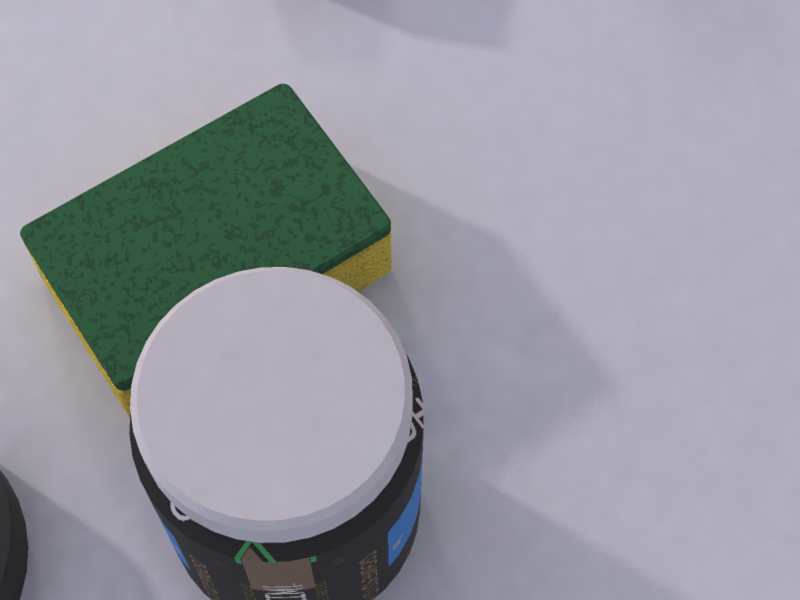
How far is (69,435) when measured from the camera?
1.612 feet

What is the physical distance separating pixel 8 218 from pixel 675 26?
0.827 feet

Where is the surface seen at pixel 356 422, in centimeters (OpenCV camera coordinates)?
(-1.1, 3.1, 38.3)

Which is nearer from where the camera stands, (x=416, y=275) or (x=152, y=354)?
(x=152, y=354)

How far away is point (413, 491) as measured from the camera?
0.417m

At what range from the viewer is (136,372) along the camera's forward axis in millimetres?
390

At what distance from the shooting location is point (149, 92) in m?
0.546

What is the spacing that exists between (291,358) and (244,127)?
13.3cm

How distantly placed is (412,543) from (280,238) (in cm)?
10.5

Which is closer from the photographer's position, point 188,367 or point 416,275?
point 188,367

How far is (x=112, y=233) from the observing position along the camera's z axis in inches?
19.01

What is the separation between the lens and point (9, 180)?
1.743ft

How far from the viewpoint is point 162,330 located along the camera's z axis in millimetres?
393

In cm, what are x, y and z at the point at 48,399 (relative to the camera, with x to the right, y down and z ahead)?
(-11.6, 3.3, 49.7)

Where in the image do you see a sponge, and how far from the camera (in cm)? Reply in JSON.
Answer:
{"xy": [206, 226], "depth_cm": 48.4}

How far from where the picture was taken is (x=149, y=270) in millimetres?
477

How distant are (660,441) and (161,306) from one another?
16.7cm

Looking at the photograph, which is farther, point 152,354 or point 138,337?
point 138,337
